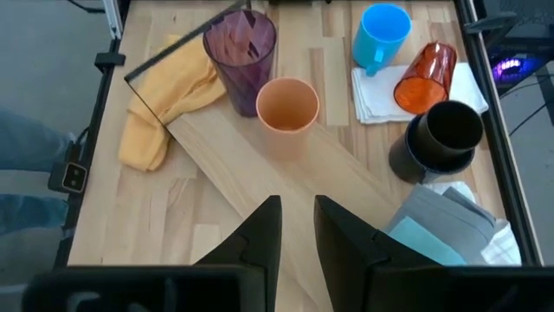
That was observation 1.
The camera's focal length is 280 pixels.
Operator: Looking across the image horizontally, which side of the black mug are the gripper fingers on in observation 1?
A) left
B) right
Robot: A
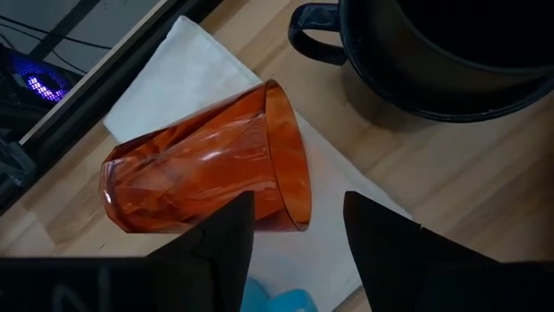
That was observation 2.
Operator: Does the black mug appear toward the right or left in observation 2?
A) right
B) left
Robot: A
